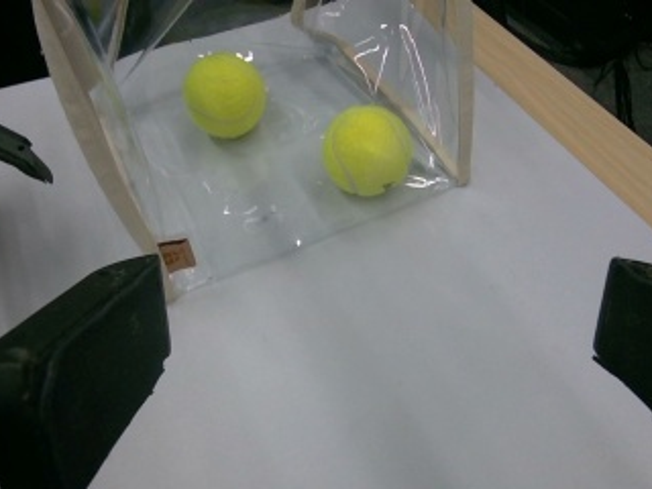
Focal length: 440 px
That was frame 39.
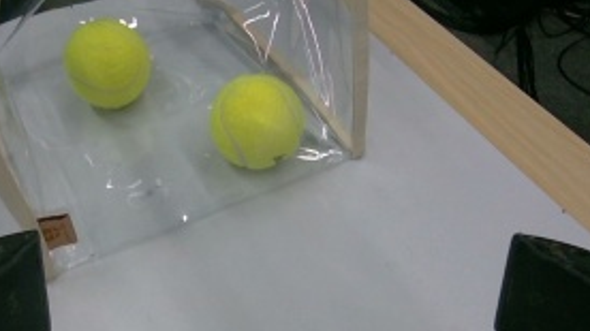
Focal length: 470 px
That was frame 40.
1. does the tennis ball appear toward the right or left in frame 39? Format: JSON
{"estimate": "left"}
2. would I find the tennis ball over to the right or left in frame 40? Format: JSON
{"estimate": "left"}
